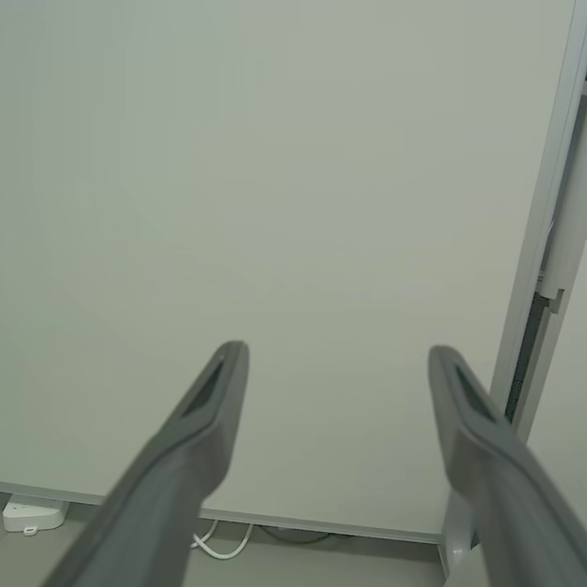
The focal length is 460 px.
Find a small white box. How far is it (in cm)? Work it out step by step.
Pixel: (35, 513)
Endpoints: (3, 512), (63, 520)
Span in the image = √((63 - 3)² + (520 - 512)²) = 61 px
True span ≈ 9.9 cm
Distance from the camera = focal length × true span / span in the image = 460 × 9.9 / 61 = 74.7 cm
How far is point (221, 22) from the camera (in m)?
0.520
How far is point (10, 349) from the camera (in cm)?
67.0
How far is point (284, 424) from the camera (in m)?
0.687
